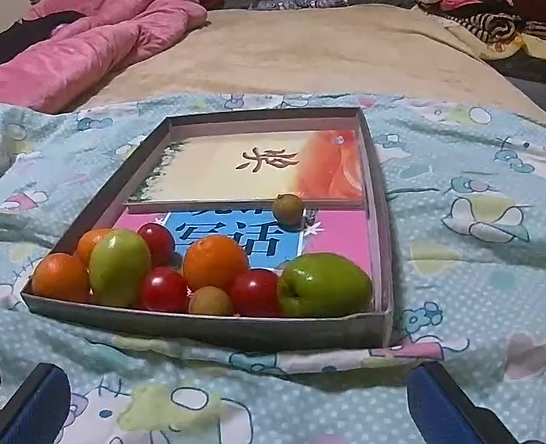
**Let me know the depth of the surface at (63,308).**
8.7 inches

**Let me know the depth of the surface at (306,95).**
21.8 inches

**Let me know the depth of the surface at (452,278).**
9.9 inches

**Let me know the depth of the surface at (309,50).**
33.8 inches

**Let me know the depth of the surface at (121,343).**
8.5 inches

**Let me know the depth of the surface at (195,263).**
9.2 inches

